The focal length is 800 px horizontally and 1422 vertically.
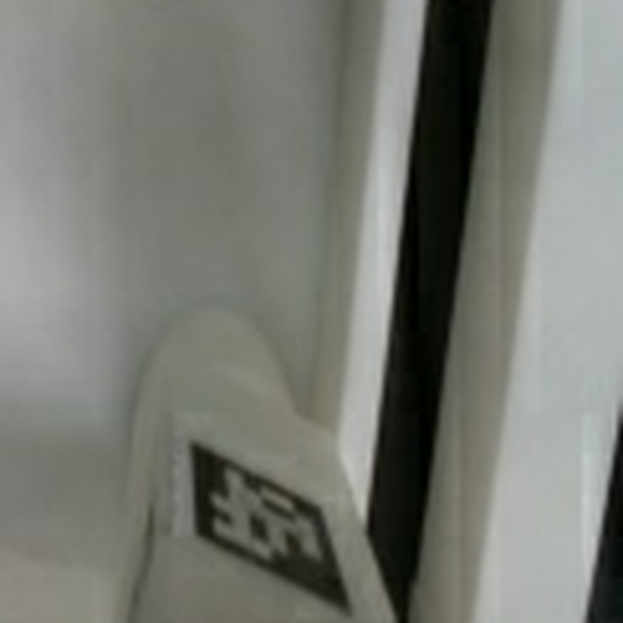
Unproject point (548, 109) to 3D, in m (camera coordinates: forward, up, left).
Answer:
(0.141, 0.019, -0.039)

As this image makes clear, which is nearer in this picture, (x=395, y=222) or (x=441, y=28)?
(x=395, y=222)

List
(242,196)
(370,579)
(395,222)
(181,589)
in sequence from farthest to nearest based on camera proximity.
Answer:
1. (242,196)
2. (395,222)
3. (370,579)
4. (181,589)

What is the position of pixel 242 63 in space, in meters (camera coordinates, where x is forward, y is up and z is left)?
(0.155, 0.027, 0.013)

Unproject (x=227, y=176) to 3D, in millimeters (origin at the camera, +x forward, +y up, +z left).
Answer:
(157, 15, 16)

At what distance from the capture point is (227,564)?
0.090 meters

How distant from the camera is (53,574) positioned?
0.516 ft

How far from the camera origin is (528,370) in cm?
14.5

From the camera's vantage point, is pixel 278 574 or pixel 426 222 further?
pixel 426 222

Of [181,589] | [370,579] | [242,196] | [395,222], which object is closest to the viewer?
[181,589]

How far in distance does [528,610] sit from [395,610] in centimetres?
3.4

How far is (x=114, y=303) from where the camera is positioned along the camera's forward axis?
0.515 feet

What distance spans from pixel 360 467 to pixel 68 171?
6.4cm

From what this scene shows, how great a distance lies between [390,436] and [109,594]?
0.200 feet

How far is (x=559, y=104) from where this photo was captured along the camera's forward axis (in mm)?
140

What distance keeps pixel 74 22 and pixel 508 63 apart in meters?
0.081

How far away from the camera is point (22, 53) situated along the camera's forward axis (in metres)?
0.148

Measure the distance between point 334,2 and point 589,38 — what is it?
0.148ft

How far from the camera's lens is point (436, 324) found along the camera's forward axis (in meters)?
0.170

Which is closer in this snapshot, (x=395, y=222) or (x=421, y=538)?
(x=395, y=222)

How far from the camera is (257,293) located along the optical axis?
0.529ft

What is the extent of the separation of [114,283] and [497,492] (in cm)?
7.5

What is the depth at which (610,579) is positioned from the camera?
0.183 metres
